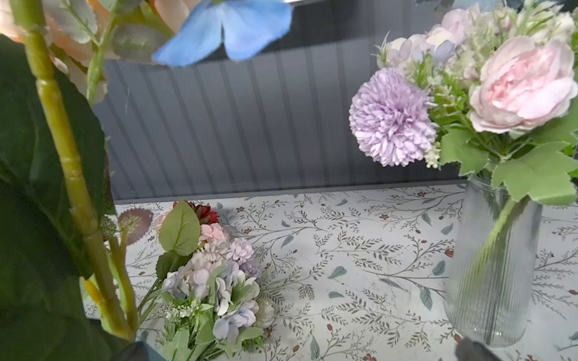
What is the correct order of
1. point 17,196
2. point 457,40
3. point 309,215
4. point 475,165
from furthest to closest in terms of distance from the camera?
point 309,215 > point 457,40 > point 475,165 > point 17,196

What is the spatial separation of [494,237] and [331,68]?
38.7cm

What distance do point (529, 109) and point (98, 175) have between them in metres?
0.229

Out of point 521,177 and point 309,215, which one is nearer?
point 521,177

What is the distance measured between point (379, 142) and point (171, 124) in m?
0.596

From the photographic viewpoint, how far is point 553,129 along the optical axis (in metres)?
0.194

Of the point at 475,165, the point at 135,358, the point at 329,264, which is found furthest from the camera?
the point at 329,264

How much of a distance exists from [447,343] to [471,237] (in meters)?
0.134

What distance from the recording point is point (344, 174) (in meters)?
0.680

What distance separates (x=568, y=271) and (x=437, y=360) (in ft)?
0.725

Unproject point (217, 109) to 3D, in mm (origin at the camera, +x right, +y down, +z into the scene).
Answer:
(-147, -138, 664)

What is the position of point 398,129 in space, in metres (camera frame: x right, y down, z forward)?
(0.073, -0.032, 0.203)

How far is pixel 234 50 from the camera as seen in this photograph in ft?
0.280

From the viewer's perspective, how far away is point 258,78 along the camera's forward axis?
1.997ft

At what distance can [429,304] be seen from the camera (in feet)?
1.327

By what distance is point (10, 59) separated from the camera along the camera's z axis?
0.436 ft

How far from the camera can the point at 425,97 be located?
196 mm

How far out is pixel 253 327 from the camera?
14.71 inches

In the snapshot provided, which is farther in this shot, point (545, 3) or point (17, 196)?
point (545, 3)

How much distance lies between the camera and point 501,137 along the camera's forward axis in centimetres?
22.6

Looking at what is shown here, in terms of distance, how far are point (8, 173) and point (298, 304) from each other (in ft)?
1.280

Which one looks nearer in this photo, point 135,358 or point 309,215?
point 135,358

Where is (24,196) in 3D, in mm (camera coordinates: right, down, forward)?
(-102, 6, 128)
